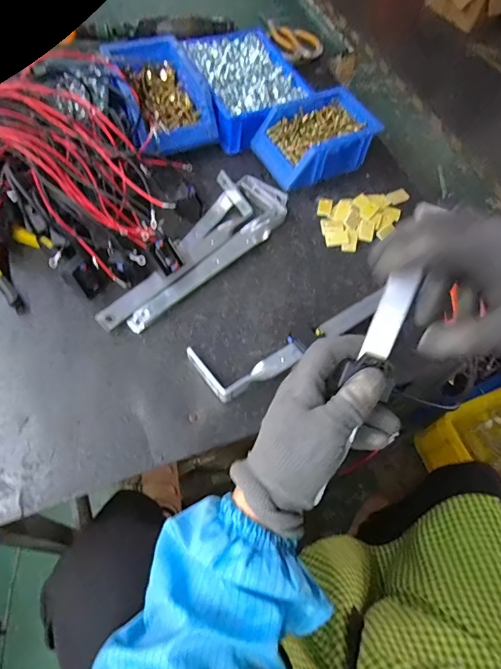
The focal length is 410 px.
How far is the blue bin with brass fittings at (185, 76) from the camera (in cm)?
59.9
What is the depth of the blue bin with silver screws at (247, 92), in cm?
64.4
